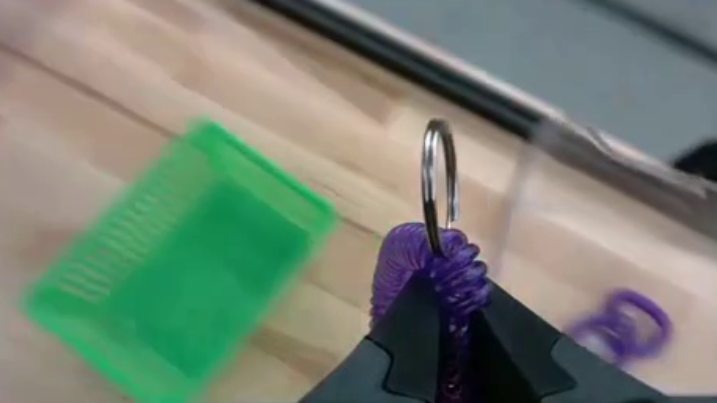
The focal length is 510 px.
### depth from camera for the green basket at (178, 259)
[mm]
around 367 millimetres

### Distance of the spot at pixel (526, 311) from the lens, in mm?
around 82 millimetres

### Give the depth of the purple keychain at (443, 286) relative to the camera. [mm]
around 94 millimetres

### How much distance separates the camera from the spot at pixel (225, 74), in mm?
around 425 millimetres

